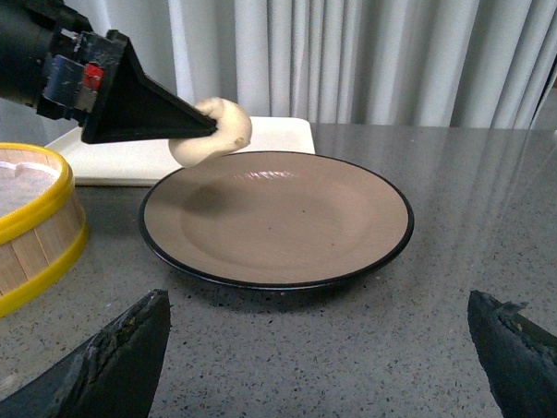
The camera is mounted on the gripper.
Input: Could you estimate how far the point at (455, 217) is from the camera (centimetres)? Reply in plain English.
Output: The depth is 39.2 cm.
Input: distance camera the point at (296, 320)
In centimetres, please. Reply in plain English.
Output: The depth is 25.8 cm.
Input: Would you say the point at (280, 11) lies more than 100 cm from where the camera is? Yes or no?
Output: no
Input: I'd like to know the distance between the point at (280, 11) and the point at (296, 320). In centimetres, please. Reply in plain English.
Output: Best guess: 51.2 cm.
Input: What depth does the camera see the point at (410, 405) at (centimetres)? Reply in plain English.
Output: The depth is 20.2 cm.
